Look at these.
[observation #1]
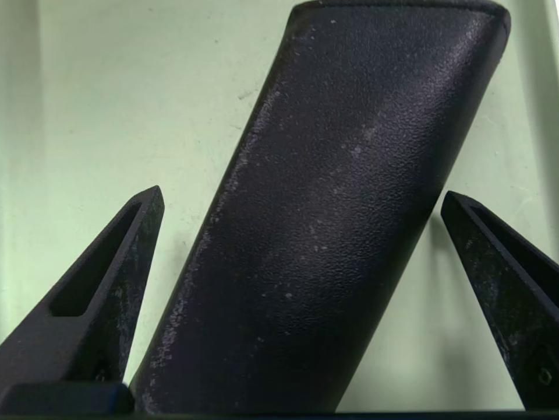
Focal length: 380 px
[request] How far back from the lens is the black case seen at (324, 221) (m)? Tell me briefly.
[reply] The black case seen at (324, 221) sits about 0.111 m away.
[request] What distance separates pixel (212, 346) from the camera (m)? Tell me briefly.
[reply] Depth: 0.123 m.
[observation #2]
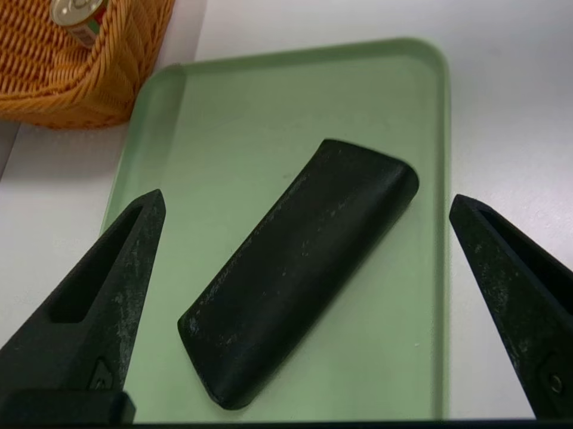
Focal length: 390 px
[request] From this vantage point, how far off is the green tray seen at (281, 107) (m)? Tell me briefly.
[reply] Looks like 0.318 m.
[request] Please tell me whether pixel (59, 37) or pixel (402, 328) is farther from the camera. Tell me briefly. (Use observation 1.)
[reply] pixel (59, 37)
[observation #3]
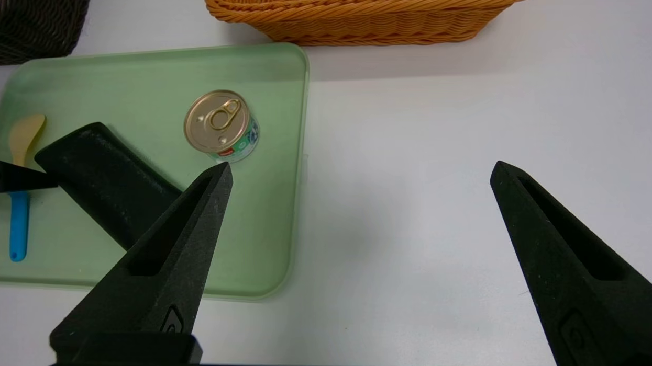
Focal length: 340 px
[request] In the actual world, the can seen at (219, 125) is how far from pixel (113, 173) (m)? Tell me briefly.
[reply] roughly 0.111 m
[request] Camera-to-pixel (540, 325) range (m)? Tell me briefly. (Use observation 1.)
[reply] I'd estimate 0.079 m.
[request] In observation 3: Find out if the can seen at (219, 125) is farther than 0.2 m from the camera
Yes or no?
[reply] yes
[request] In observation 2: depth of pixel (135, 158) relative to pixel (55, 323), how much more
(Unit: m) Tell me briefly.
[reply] Around 0.274 m deeper.
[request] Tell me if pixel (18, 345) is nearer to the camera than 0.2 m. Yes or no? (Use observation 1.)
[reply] yes
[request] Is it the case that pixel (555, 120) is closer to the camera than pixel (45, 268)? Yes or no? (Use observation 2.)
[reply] yes
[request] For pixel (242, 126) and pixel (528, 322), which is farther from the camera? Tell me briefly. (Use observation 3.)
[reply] Pixel (242, 126), I'd say.
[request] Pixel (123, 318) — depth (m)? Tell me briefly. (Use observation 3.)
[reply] It's about 0.063 m away.
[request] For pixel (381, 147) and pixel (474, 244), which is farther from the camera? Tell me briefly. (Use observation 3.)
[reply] Probably pixel (381, 147).
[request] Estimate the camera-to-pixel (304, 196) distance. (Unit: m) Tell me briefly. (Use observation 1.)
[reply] Around 0.115 m.
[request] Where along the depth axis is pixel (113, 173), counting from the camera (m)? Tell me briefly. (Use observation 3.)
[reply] The depth is 0.324 m.
